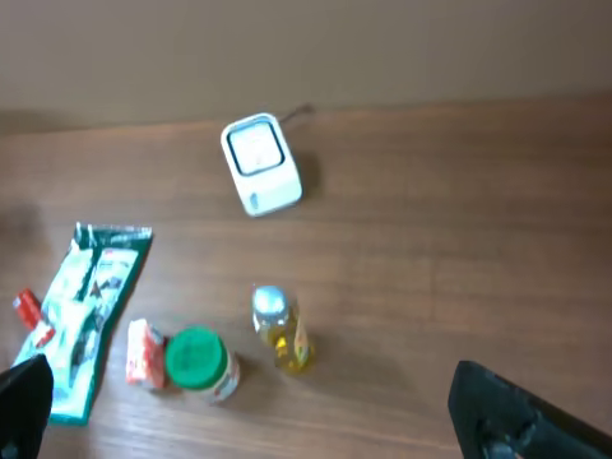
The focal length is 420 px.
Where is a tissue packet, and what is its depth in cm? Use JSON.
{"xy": [94, 279], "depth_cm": 61.4}
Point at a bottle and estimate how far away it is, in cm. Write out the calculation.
Position in the image: (276, 313)
Endpoints: (259, 335), (301, 322)
Size in pixels = sqrt((301 - 259)**2 + (335 - 322)**2) = 44 px
True size ~ 4.3 cm
Depth = focal length * true size / size in pixels = 420 * 4.3 / 44 = 41.0 cm
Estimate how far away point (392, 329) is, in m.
0.494
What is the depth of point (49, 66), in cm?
74.4
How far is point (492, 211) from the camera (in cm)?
54.9
